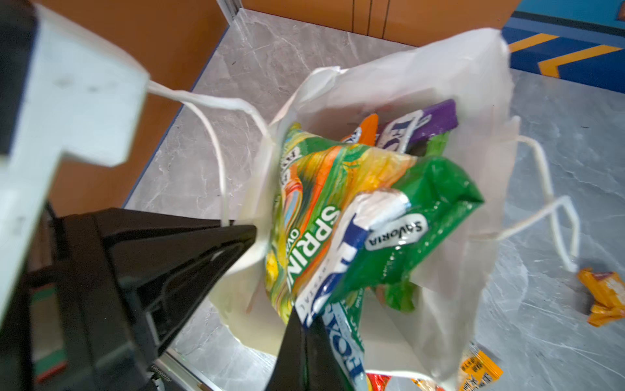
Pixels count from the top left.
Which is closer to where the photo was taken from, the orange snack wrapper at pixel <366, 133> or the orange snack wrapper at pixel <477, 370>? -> The orange snack wrapper at pixel <366, 133>.
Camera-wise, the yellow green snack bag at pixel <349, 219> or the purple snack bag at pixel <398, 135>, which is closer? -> The yellow green snack bag.
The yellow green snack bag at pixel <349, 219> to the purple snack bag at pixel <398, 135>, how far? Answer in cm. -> 12.2 cm.
